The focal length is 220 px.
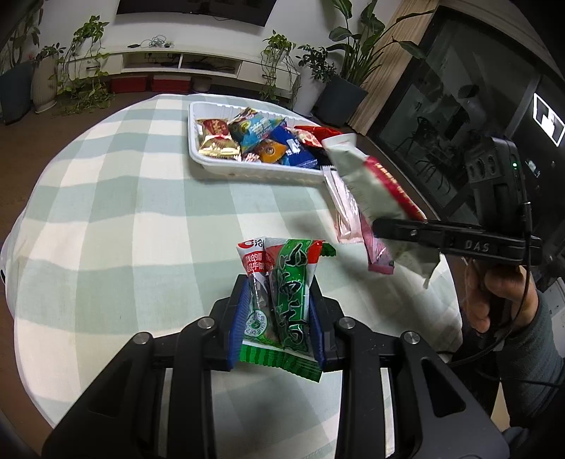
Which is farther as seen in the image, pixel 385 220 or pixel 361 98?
pixel 361 98

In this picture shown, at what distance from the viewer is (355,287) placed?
237 mm

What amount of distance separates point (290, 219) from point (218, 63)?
1.987 m

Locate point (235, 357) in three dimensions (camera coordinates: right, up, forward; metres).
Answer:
(-0.015, -0.050, 0.072)

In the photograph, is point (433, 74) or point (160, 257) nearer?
point (160, 257)

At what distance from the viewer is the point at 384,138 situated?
8.740ft

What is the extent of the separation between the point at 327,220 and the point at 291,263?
196mm

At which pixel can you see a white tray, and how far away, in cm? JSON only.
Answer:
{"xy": [247, 169], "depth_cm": 26.5}

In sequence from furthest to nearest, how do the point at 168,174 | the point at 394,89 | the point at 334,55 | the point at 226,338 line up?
1. the point at 394,89
2. the point at 334,55
3. the point at 168,174
4. the point at 226,338

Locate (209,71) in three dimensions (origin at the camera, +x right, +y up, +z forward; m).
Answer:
(-0.549, 1.302, 1.436)

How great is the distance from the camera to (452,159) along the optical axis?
1.870 meters

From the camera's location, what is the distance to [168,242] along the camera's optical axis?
0.612 feet

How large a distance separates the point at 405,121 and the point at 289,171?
9.954 ft

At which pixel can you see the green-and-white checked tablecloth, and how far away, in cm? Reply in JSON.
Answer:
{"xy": [123, 211], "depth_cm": 18.4}

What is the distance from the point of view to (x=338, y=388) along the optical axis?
0.493 feet

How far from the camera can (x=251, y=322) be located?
0.109 metres

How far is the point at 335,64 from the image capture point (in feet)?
6.121

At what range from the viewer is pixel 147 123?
29.6cm

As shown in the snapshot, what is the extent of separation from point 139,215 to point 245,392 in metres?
0.187
